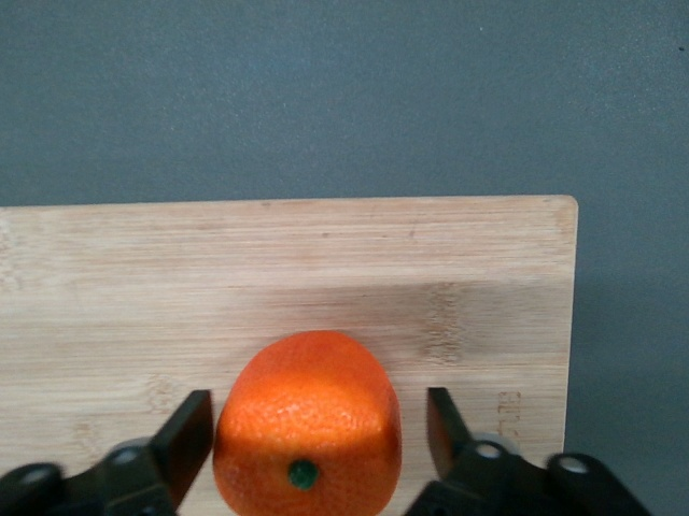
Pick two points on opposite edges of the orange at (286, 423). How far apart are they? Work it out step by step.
True size ~ 5.9 cm
Opposite edges: (218, 423), (399, 423)
Size in the image = 399 - 218 = 181 px
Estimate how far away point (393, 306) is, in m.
0.18
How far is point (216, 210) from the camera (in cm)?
17.0
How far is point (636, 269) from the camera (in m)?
0.19
